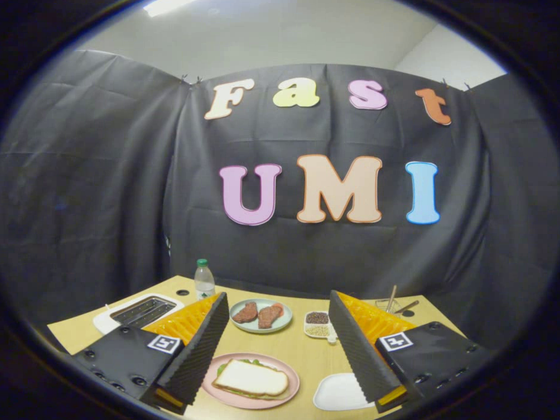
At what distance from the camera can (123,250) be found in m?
0.71

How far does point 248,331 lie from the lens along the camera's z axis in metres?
0.48

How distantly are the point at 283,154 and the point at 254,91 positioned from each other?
483 millimetres

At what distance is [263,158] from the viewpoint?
0.87m

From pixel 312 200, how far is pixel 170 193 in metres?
0.76

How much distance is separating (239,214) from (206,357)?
33.62 inches

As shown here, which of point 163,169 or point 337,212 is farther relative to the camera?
point 163,169

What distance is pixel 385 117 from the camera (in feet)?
2.38

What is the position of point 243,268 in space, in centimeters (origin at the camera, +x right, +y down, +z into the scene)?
(-17.6, 32.4, 90.3)

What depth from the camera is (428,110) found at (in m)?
0.65

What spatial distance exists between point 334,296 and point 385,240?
2.419ft

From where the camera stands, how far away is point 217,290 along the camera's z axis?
0.77 m

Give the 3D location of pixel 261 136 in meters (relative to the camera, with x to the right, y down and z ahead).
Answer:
(-0.089, -0.398, 0.875)

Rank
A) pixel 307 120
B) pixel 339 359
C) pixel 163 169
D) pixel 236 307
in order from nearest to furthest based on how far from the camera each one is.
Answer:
pixel 339 359, pixel 236 307, pixel 307 120, pixel 163 169

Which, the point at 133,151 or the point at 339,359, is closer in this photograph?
the point at 339,359

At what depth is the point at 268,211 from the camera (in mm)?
871

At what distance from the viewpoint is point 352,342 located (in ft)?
0.25
